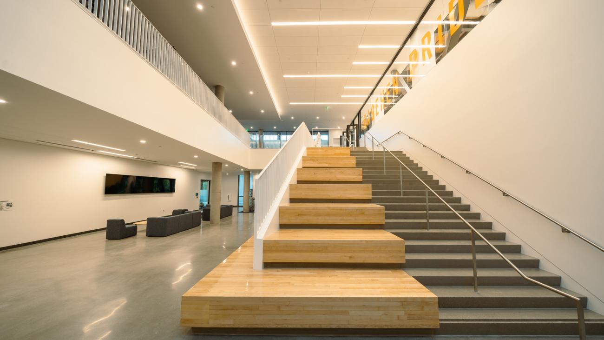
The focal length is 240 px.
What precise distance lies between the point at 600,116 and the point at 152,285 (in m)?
6.93

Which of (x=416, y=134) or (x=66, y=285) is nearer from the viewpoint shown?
(x=66, y=285)

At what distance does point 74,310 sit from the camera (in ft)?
10.9

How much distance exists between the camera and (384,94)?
11.4m

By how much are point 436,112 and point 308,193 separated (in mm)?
4349

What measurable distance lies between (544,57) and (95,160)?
13.5 meters

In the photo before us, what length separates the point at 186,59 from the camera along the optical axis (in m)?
9.61

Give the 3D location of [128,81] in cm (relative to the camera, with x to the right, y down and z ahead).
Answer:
(-342, -175, 466)

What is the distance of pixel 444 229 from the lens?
4.48 metres

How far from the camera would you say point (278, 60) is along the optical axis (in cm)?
1021

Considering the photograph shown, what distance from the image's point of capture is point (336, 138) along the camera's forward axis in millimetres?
22484

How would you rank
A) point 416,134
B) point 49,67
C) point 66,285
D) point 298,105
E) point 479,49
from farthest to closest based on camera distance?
point 298,105 → point 416,134 → point 479,49 → point 66,285 → point 49,67

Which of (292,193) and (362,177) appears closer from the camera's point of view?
(292,193)

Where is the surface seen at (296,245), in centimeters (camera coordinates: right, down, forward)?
(-8, 111, 351)

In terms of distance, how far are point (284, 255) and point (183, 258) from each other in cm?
365

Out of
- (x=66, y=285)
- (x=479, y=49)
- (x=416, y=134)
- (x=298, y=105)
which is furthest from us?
(x=298, y=105)

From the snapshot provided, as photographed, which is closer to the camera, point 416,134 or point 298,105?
point 416,134

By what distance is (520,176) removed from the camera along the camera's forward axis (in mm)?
3910

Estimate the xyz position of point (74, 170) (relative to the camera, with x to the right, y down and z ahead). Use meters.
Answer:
(-8.38, 0.02, 8.72)

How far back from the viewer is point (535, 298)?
9.65ft

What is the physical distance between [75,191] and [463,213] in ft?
40.5

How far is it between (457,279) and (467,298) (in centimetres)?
33

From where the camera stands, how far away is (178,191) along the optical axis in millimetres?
15727
